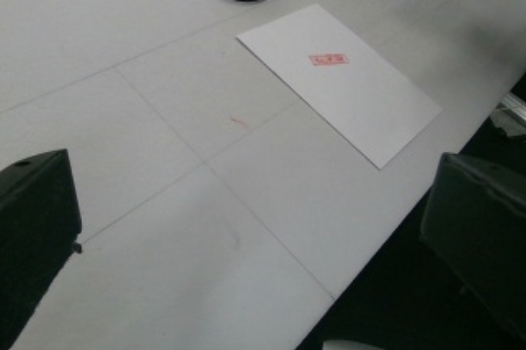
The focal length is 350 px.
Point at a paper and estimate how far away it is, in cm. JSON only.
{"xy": [363, 95], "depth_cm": 27.7}
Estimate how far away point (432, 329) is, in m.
0.21
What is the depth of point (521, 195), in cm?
6.8
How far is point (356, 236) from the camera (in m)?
0.21
